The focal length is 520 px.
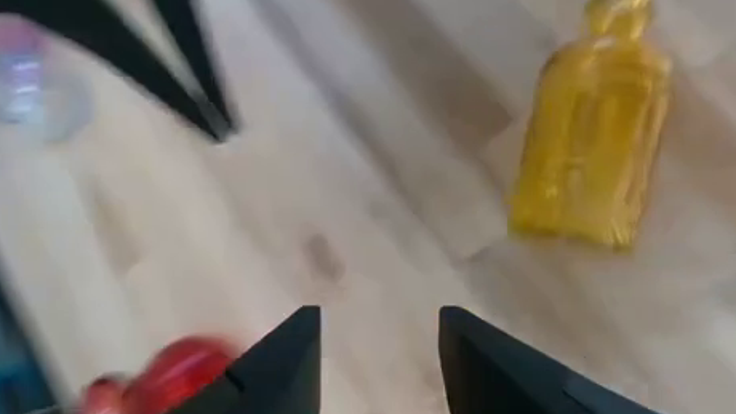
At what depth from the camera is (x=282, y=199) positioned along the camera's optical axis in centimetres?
36.1

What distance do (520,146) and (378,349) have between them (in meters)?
0.153

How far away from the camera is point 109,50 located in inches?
5.47

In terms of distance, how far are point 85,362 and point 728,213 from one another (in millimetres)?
449

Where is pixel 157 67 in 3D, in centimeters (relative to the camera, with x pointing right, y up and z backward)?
(-6.0, 4.0, -14.7)

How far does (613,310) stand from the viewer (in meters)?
0.293

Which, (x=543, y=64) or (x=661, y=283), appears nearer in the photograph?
(x=661, y=283)

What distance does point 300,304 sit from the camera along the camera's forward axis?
34.8 cm

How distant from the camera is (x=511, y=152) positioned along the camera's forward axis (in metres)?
0.319

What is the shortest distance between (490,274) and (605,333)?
0.070 m

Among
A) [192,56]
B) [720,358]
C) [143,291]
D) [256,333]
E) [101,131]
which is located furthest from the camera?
[101,131]

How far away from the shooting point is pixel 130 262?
0.394m

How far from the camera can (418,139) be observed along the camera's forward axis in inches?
13.25

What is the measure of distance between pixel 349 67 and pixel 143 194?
188 millimetres

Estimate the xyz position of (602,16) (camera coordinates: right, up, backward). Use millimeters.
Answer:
(124, 101, -289)

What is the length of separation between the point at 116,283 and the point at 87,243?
44mm

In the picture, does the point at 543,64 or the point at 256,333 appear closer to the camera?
the point at 543,64

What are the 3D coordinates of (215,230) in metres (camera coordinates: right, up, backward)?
(-0.112, -0.018, -0.374)

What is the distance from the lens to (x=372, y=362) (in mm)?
330

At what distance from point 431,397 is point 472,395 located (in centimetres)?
24.4

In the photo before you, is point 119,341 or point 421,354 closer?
point 421,354

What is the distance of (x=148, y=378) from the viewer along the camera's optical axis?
0.980 feet

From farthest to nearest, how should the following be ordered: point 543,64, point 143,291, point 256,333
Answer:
point 143,291
point 256,333
point 543,64
